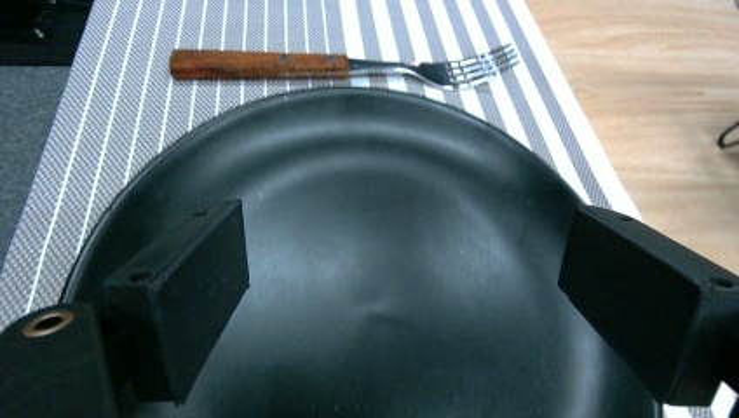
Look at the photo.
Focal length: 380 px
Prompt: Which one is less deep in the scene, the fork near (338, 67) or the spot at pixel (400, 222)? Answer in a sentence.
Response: The nearer one is the spot at pixel (400, 222).

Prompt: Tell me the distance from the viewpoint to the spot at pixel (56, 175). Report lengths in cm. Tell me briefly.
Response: Estimated at 17.3 cm.

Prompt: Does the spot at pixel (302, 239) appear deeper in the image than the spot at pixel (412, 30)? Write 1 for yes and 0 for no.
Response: 0

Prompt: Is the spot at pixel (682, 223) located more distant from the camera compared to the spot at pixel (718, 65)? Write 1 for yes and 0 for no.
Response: 0

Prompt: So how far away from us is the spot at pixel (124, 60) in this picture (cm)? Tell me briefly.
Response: Close to 21.1 cm.

